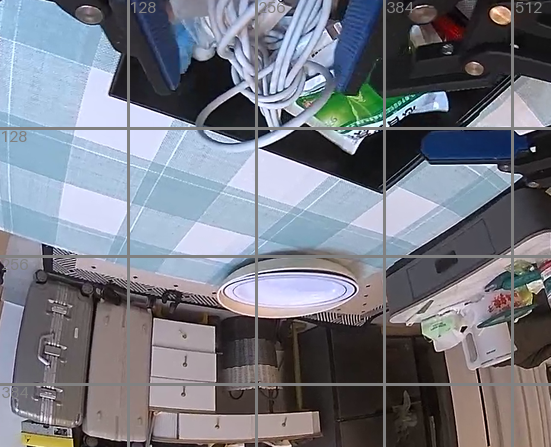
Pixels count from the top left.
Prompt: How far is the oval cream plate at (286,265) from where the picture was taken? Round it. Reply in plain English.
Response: Its depth is about 44cm.

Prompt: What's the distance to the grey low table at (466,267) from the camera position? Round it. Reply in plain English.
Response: That's 90cm.

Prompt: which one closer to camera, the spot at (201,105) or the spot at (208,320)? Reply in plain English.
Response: The spot at (201,105), by the look of it.

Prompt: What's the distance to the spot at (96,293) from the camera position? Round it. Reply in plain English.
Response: Roughly 168cm.

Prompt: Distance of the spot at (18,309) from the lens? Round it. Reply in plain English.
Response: 179cm, roughly.

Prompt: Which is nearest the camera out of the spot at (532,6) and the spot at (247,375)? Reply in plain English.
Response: The spot at (532,6), I think.

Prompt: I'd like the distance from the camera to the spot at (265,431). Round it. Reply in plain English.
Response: Its depth is about 177cm.

